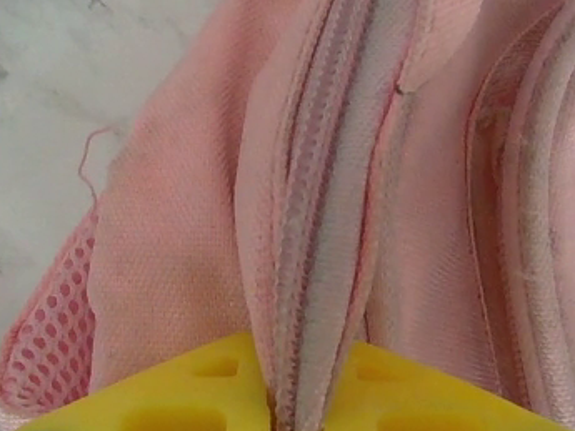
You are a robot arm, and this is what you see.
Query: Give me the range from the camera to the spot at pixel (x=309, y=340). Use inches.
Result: 3.1
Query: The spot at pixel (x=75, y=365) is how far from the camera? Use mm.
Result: 121
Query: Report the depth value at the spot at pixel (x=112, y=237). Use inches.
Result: 4.4
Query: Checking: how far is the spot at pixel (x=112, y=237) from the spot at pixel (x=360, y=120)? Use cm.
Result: 5.1
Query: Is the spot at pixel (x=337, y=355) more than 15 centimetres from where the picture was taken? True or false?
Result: False
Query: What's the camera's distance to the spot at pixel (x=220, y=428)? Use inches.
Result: 2.7
